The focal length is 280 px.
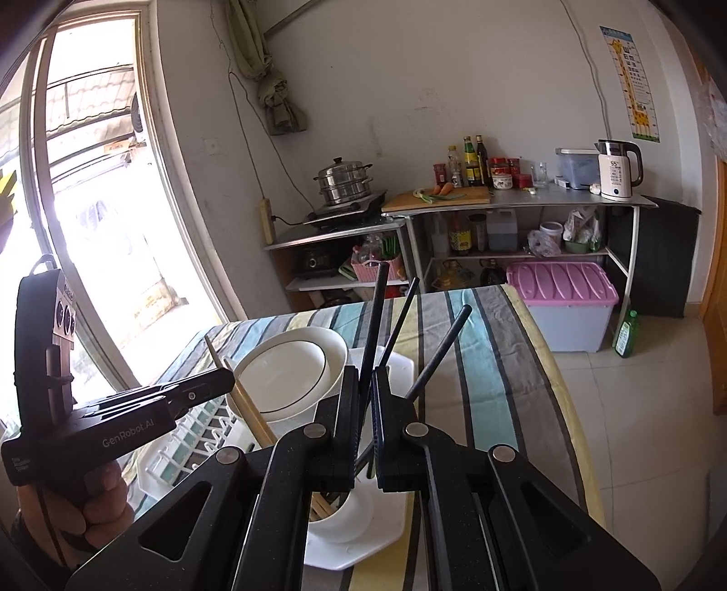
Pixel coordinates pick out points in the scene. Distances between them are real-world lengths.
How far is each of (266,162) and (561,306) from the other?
1.597 meters

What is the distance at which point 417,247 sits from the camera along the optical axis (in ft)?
3.789

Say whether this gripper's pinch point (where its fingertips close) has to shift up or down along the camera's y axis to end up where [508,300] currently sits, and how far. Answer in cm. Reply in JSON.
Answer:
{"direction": "up", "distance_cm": 4.4}

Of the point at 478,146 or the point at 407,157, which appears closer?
the point at 478,146

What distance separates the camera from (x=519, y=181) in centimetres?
106.6

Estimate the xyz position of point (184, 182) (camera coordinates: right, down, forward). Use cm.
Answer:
(-78.0, -54.1, 96.5)

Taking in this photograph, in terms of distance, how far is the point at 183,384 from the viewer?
5.73 inches

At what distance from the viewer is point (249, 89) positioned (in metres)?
1.129

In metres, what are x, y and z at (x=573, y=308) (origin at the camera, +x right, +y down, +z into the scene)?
(0.876, 0.014, 0.912)

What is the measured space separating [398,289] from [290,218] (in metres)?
0.734

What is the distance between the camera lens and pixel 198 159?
0.968 m

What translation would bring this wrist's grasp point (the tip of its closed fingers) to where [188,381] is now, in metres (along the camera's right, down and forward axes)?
(-0.112, 0.013, 0.021)

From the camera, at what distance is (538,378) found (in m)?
0.278

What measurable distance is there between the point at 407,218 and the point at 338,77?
983mm

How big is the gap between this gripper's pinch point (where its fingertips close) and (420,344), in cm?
28.4

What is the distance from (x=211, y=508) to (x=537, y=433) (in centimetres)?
29.1

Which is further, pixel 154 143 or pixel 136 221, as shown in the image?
pixel 136 221

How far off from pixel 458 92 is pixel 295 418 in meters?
1.519

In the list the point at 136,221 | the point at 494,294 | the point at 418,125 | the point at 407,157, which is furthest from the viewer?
the point at 136,221

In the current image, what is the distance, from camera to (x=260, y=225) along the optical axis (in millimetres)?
1326

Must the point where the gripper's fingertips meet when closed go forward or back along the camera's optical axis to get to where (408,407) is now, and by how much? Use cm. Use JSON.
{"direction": "back", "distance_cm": 3.5}

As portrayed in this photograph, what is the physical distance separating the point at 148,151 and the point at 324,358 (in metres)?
1.381

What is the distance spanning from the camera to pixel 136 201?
2.046 meters

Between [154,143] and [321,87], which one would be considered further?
[321,87]

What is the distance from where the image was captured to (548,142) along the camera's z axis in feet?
3.225

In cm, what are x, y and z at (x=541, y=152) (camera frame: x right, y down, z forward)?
(89.5, -75.6, 102.6)

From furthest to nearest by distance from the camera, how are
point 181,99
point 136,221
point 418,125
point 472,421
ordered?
point 136,221, point 418,125, point 181,99, point 472,421
